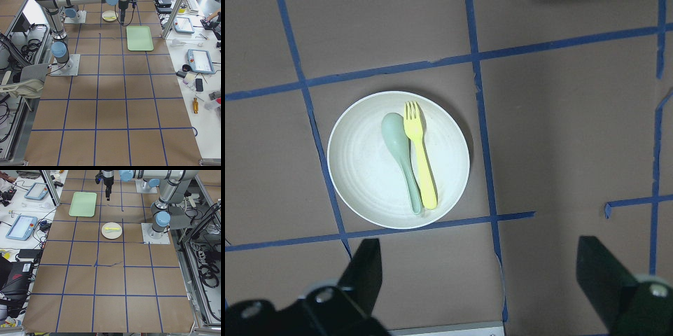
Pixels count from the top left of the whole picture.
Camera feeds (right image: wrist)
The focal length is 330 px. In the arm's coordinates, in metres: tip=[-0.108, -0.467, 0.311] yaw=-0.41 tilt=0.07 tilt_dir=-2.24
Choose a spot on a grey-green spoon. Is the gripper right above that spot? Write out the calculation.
Grey-green spoon: pixel (400, 157)
Spot straight below the gripper: (471, 134)
Gap right in the picture ~ -0.099 m
Gap up in the picture ~ -0.030 m
Picture right, in the arm's axes = (cos(yaw), sin(yaw)) = (cos(-0.41), sin(-0.41)) = (0.917, -0.399)
Picture up, in the arm's axes = (-sin(yaw), cos(yaw)) = (0.399, 0.917)
Move = gap right * picture right + gap up * picture up = -0.099 * (0.917, -0.399) + (-0.030) * (0.399, 0.917) = (-0.103, 0.012) m
Target = tip + move = (-0.108, -0.467) + (-0.103, 0.012) = (-0.211, -0.455) m
Distance to move = sqrt((-0.103)**2 + 0.012**2) = 0.104 m
Lined up (within 0.02 m)? 0.104 >= 0.02, so no
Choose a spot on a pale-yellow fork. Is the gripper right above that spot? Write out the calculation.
Pale-yellow fork: pixel (420, 164)
Spot straight below the gripper: (471, 134)
Gap right in the picture ~ -0.073 m
Gap up in the picture ~ -0.040 m
Picture right, in the arm's axes = (cos(yaw), sin(yaw)) = (cos(-0.41), sin(-0.41)) = (0.917, -0.399)
Picture up, in the arm's axes = (-sin(yaw), cos(yaw)) = (0.399, 0.917)
Move = gap right * picture right + gap up * picture up = -0.073 * (0.917, -0.399) + (-0.040) * (0.399, 0.917) = (-0.083, -0.008) m
Target = tip + move = (-0.108, -0.467) + (-0.083, -0.008) = (-0.191, -0.475) m
Distance to move = sqrt((-0.083)**2 + (-0.008)**2) = 0.083 m
Lined up (within 0.02 m)? 0.083 >= 0.02, so no
